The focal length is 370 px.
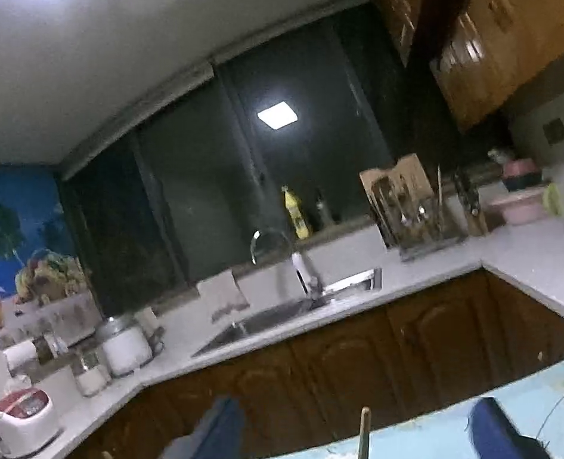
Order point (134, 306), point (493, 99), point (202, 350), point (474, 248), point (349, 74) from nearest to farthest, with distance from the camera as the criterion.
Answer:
point (493, 99)
point (474, 248)
point (202, 350)
point (349, 74)
point (134, 306)

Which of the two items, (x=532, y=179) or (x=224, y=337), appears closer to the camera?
(x=532, y=179)

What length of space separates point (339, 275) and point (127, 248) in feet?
4.560

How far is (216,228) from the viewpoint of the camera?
2.063m

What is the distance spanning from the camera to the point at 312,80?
1.911m

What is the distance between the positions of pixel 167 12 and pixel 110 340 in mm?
1618

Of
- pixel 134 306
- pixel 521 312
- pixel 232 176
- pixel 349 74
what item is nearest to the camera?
pixel 521 312

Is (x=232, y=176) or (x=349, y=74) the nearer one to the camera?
(x=349, y=74)

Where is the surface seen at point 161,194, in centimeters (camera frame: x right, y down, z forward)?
(-74.4, -23.2, 217.9)

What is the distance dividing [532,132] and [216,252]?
5.687 ft

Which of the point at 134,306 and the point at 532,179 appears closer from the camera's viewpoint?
the point at 532,179

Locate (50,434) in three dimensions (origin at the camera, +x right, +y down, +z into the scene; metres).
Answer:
(-0.899, 0.664, 1.001)

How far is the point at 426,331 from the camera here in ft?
3.615

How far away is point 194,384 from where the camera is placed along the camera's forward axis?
4.383 ft

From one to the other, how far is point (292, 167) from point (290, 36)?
79.7cm

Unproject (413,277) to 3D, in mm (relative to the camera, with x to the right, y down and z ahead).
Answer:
(444, 156, 1184)

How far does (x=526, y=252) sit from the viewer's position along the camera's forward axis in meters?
0.877

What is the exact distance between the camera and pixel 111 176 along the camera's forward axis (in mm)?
2272

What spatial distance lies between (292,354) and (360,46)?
161.7 cm

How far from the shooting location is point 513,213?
4.191 ft

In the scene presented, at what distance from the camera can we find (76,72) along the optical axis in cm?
156.8

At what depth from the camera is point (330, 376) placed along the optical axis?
1194 millimetres

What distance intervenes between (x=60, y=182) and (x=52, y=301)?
2.918 ft
